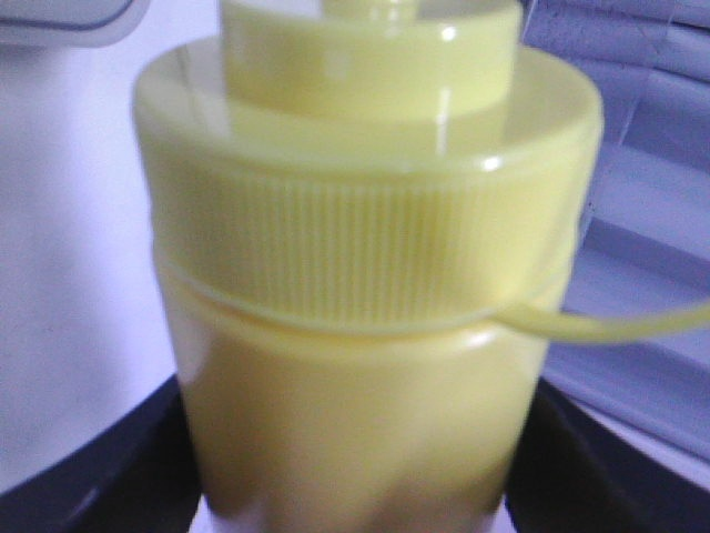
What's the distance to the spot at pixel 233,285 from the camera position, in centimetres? Roughly 6 cm from the viewpoint.
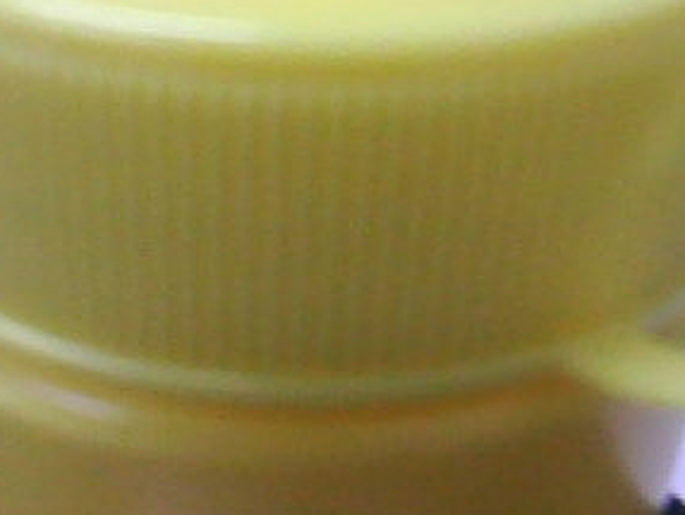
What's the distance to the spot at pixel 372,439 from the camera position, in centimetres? Roughly 6 cm from the viewpoint.
